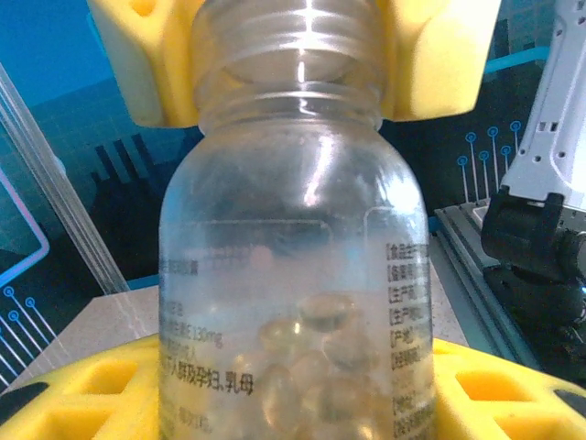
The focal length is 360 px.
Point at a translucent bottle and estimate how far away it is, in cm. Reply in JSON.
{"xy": [296, 309], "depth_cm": 5.0}
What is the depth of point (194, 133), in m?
0.67
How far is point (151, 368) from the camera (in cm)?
6.6
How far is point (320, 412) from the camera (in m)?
0.05
